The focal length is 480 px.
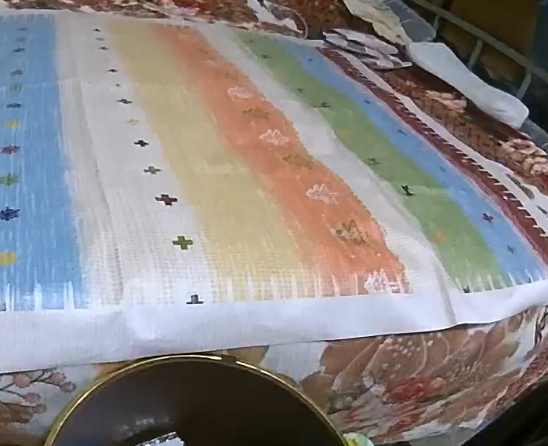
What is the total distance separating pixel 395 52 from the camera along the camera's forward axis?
4.162 ft

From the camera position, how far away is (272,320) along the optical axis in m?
0.398

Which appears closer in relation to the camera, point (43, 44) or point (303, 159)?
point (303, 159)

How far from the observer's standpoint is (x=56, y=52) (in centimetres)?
69.3

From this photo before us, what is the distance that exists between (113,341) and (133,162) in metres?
0.210

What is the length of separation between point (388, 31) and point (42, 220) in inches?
49.91

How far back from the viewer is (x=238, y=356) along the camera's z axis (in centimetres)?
39.2

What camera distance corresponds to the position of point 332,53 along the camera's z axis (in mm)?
1155

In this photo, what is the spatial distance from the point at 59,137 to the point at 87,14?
22.70 inches

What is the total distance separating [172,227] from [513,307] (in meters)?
0.433

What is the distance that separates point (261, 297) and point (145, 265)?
3.90 inches

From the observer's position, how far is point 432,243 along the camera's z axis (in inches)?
21.56

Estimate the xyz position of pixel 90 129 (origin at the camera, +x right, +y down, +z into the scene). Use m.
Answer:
(-0.201, -0.112, 0.511)

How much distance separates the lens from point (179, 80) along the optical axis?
0.708 metres

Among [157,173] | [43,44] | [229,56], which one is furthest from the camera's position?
[229,56]

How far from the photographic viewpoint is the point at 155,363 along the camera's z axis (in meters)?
0.351

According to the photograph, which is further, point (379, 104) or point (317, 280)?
point (379, 104)

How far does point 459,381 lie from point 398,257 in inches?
9.23

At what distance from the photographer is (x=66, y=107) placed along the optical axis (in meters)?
0.544

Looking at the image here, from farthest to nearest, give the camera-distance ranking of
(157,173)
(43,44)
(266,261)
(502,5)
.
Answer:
(502,5), (43,44), (157,173), (266,261)

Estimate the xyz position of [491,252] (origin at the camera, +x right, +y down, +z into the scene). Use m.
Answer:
(0.288, 0.026, 0.588)

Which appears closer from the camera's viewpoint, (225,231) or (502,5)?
(225,231)

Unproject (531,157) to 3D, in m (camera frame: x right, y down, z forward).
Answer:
(0.540, -0.157, 0.900)
